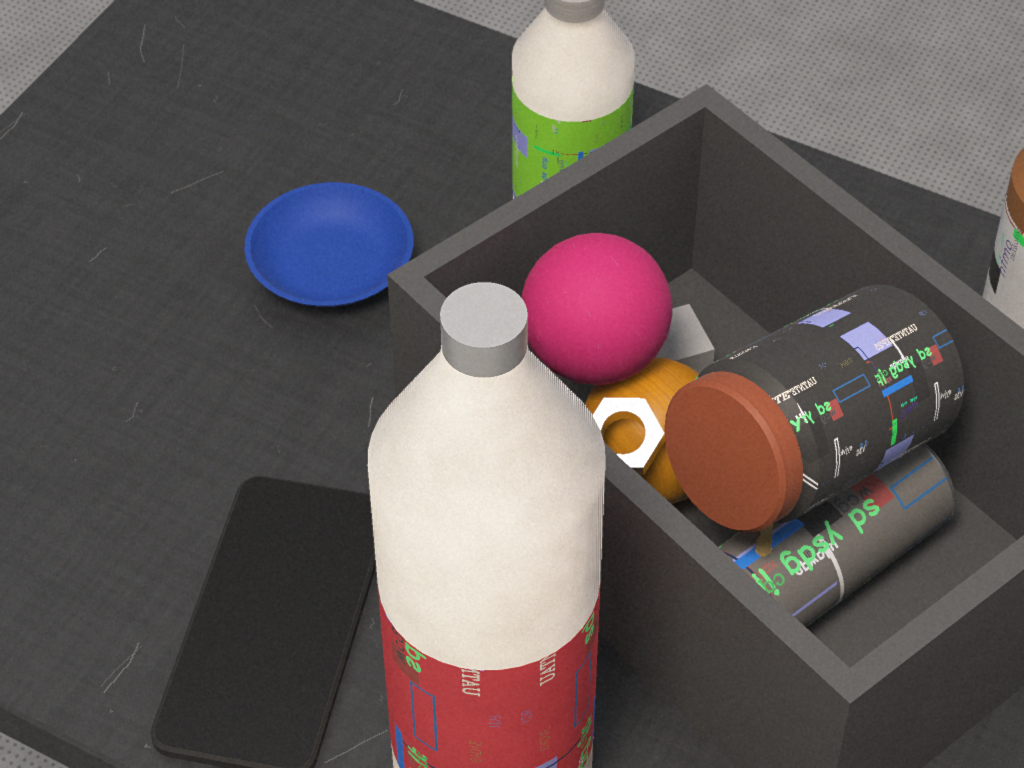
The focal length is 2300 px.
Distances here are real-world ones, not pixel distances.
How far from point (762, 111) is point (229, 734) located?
5.344 ft

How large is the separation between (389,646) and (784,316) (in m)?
0.35

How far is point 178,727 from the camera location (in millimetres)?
1036

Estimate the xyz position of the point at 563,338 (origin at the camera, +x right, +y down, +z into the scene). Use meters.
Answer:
(0.023, -0.021, 1.046)

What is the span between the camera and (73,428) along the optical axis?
115.7cm

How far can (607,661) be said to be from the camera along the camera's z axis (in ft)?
3.50

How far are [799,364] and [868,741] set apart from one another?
0.16 metres

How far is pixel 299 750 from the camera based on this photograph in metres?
1.03

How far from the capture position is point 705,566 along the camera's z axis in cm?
95.5

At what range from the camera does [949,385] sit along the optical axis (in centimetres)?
103.2

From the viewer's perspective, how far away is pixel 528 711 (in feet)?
2.99

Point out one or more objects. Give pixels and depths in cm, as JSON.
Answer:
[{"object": "nut", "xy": [640, 415], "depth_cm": 105.3}, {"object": "phone", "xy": [270, 628], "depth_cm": 107.0}]

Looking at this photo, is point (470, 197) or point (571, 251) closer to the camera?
point (571, 251)

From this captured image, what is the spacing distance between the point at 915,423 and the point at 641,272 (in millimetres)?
141

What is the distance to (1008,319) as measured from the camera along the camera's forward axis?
1042 mm

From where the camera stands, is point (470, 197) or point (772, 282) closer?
point (772, 282)

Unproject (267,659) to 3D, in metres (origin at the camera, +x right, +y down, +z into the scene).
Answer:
(-0.112, 0.127, 1.059)
